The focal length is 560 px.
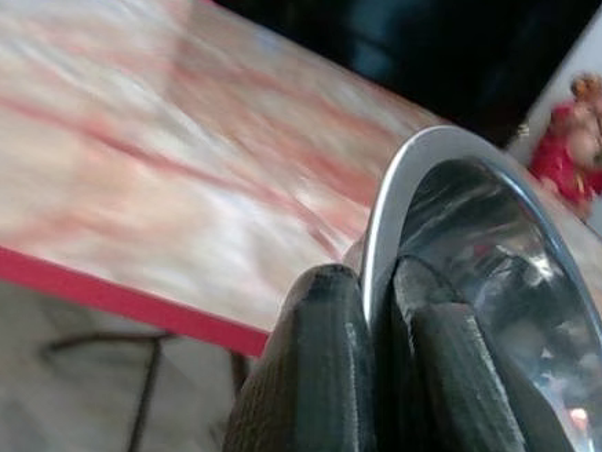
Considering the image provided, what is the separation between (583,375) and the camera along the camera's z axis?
18.9cm

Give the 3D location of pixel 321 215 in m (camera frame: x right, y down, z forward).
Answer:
(0.016, -0.007, 0.415)

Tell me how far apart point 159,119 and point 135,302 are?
203mm

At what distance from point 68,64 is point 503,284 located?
0.373 metres

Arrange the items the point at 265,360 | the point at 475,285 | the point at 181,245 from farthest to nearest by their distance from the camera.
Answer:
the point at 181,245 > the point at 475,285 > the point at 265,360

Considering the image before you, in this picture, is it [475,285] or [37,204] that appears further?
[37,204]

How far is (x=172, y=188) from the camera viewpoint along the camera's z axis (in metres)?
0.343

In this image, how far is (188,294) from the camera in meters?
0.262

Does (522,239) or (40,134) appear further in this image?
(40,134)

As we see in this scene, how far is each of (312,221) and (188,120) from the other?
133 mm

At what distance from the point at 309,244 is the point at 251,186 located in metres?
0.067

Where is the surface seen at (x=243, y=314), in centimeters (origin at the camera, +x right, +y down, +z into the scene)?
(-2.7, 4.3, 26.8)

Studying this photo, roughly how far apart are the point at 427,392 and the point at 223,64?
2.065ft

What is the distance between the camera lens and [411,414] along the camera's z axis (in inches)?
2.60

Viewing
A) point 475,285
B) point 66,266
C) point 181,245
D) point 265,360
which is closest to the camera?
point 265,360

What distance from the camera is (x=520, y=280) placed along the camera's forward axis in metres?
0.184

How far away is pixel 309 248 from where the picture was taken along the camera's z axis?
361mm

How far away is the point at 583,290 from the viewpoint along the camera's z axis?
187mm

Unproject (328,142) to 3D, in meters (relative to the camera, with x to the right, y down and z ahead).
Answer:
(0.030, -0.086, 0.586)

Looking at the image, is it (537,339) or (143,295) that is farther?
(143,295)

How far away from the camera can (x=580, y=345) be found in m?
0.189

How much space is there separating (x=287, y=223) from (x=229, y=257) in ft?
0.253

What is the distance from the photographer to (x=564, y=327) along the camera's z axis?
189 millimetres
